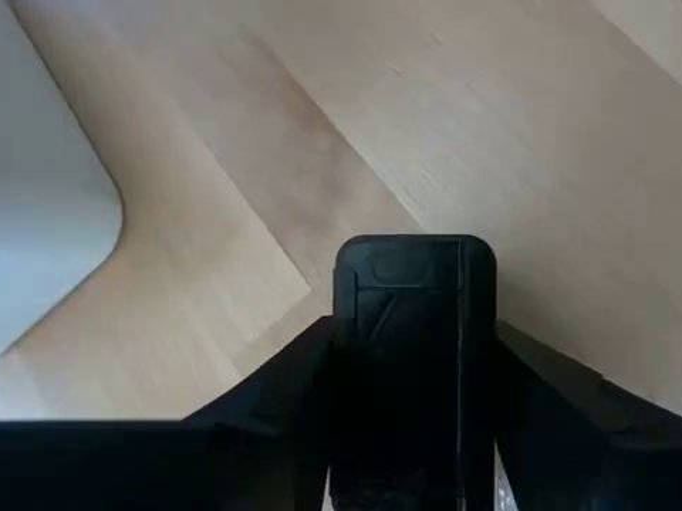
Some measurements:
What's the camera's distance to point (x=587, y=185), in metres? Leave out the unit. 0.147
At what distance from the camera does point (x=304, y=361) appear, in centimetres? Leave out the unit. 8.0
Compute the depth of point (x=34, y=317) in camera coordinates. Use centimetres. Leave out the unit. 21.4
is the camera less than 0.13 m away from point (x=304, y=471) Yes.
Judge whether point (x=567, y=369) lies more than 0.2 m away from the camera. No.
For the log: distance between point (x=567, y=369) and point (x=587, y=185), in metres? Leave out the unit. 0.093
